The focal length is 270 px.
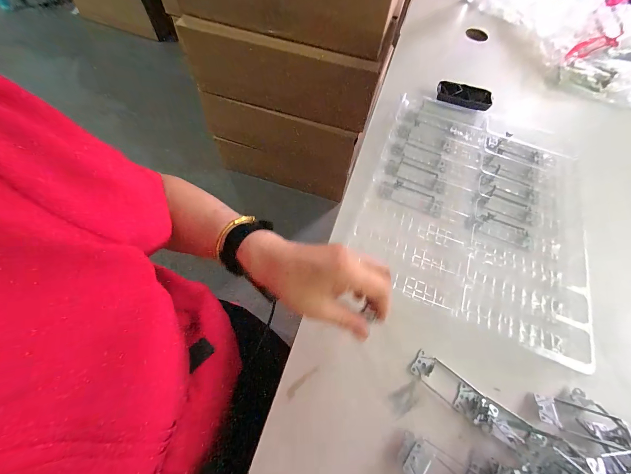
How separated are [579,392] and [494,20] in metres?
0.91

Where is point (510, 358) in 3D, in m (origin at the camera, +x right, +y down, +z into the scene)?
(0.254, 0.157, 0.349)

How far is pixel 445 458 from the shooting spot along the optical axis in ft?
0.95

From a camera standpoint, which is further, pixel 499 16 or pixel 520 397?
pixel 499 16

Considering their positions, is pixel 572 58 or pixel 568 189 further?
pixel 572 58

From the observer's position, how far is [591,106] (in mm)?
594

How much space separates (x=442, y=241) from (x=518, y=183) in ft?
0.65

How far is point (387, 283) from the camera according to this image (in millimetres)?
269

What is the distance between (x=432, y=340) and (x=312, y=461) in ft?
0.67

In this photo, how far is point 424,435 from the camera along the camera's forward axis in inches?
11.82

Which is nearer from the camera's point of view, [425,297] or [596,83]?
[425,297]

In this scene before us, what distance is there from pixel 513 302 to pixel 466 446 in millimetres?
199

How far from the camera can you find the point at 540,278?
398mm

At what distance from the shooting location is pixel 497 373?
342 mm

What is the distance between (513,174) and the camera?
48.0 centimetres

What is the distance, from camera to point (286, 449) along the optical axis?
298 mm

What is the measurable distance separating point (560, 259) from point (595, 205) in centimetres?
15.1

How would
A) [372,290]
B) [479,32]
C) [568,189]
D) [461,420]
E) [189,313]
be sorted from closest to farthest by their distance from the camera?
[372,290]
[461,420]
[189,313]
[568,189]
[479,32]

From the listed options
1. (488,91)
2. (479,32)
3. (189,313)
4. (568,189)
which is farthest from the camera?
(479,32)

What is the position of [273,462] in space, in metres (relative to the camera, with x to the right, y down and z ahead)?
(-0.045, 0.245, 0.292)

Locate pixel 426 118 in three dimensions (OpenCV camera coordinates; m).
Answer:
(0.218, -0.233, 0.527)

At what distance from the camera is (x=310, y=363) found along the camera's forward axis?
335mm

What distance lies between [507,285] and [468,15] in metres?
0.80
